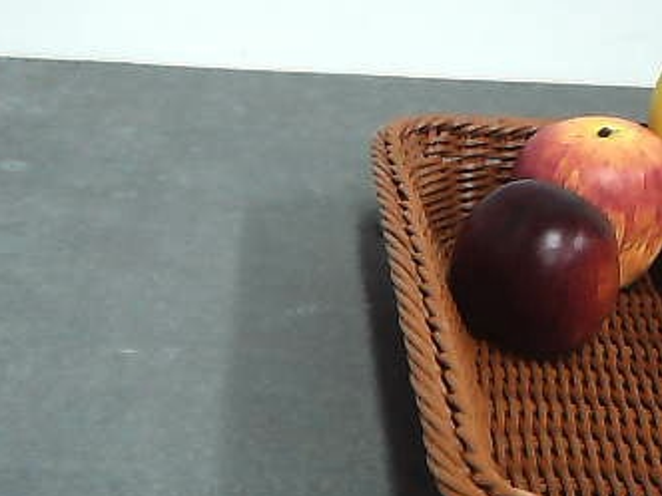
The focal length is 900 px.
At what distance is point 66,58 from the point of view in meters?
0.693

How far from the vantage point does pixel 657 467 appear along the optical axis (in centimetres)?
30.8

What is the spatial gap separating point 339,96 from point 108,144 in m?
0.189

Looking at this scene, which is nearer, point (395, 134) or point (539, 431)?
point (539, 431)

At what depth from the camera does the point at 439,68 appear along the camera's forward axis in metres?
0.716

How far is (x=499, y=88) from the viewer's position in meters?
0.707

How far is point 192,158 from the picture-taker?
542 millimetres

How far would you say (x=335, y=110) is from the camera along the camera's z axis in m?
0.643

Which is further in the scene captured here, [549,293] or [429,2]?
[429,2]

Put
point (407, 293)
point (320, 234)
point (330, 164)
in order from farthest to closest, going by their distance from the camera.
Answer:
point (330, 164) > point (320, 234) > point (407, 293)

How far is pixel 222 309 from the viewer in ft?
1.284

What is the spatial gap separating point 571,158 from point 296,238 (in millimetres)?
140

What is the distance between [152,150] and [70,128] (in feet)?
0.212

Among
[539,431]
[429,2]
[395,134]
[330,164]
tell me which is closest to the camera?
[539,431]

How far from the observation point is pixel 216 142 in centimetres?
57.0

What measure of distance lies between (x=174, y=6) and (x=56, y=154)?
19.6 centimetres

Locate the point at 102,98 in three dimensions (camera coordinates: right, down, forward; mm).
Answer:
(-159, -104, 634)

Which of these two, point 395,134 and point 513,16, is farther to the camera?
point 513,16

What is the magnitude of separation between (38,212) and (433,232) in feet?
0.658

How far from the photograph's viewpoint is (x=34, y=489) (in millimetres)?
284

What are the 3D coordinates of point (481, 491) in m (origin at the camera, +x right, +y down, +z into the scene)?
(0.036, 0.058, 0.215)

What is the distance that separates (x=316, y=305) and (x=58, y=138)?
24.5 cm

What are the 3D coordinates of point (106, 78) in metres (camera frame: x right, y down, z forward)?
(-0.166, -0.125, 0.675)
